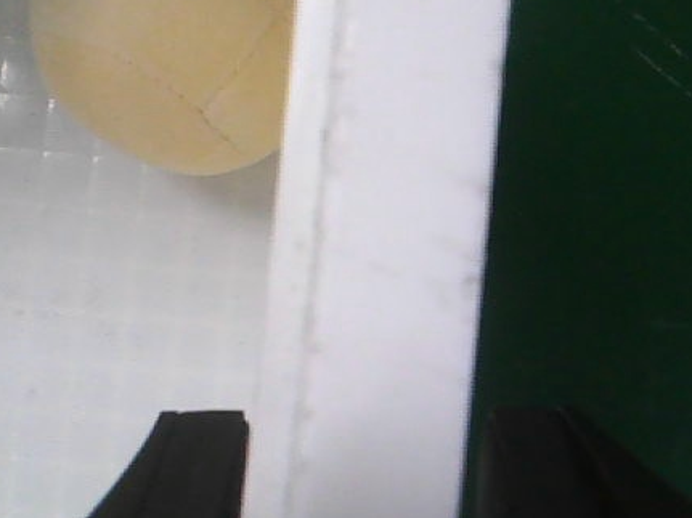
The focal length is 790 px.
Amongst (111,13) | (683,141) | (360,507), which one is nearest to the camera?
(360,507)

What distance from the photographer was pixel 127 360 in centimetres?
28.2

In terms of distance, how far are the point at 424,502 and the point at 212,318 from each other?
200mm

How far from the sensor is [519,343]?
0.917 ft

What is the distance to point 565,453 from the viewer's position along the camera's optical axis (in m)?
0.100

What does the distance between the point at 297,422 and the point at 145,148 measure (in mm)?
159

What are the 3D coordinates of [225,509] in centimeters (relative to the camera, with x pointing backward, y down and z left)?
(-9.0, 2.8, 1.3)

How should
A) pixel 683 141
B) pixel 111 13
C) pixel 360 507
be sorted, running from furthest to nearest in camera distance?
1. pixel 683 141
2. pixel 111 13
3. pixel 360 507

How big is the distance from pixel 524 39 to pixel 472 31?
0.657 feet

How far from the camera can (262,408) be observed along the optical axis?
0.093m

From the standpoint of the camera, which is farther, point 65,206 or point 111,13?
point 65,206

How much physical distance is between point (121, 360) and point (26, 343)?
1.29 inches

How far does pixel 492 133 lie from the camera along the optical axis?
90 mm

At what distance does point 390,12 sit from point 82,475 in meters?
0.239

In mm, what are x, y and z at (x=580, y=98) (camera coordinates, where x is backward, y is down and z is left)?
(-278, -56, -82)

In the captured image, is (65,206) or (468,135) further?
(65,206)

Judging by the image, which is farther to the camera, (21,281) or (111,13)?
(21,281)

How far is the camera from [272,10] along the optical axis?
220mm

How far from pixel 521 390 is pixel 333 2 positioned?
0.214 metres

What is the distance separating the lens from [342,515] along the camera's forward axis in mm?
89

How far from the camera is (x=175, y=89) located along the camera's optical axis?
0.220 m

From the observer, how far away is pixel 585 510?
90 mm

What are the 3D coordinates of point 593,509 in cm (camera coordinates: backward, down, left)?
(-9.1, 2.9, -2.8)
